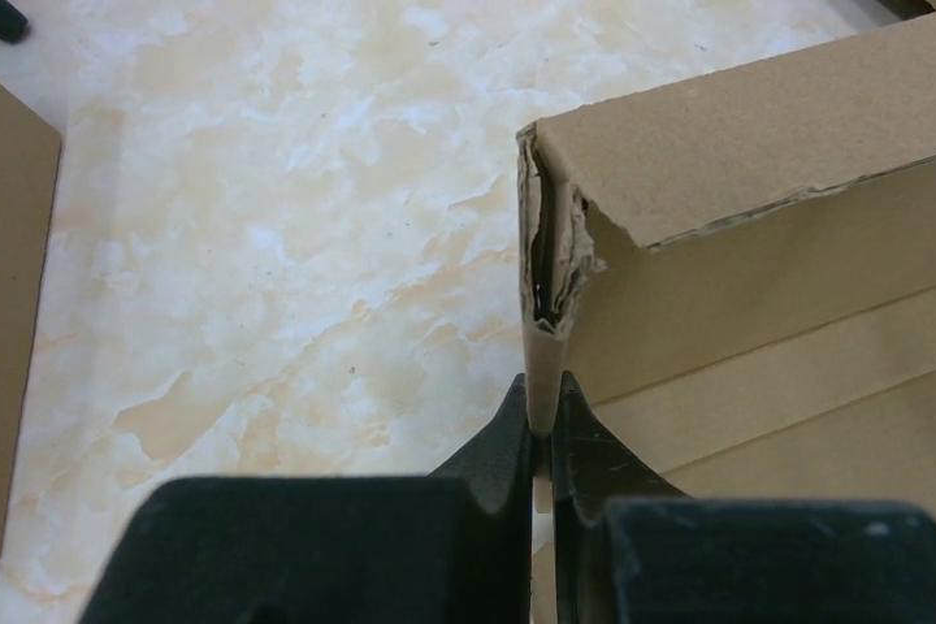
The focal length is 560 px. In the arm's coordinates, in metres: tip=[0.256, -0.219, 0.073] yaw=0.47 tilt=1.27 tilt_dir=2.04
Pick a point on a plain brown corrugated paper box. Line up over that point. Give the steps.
Plain brown corrugated paper box: at (778, 299)
Spot straight below the gripper: (547, 385)
Error right in the image ≈ 0.074 m
Error up in the image ≈ 0.035 m
Image right, in the arm's axes = (cos(yaw), sin(yaw)) = (cos(0.47), sin(0.47)) = (0.892, 0.453)
Image up, in the arm's axes = (-sin(yaw), cos(yaw)) = (-0.453, 0.892)
Move = error right × image right + error up × image up = 0.074 × (0.892, 0.453) + 0.035 × (-0.453, 0.892) = (0.050, 0.065) m
Goal = tip + move = (0.256, -0.219) + (0.050, 0.065) = (0.306, -0.154) m
Distance to move = √(0.050² + 0.065²) = 0.082 m
Lined up before moving (within 0.02 m)? 0.082 ≥ 0.02, so no
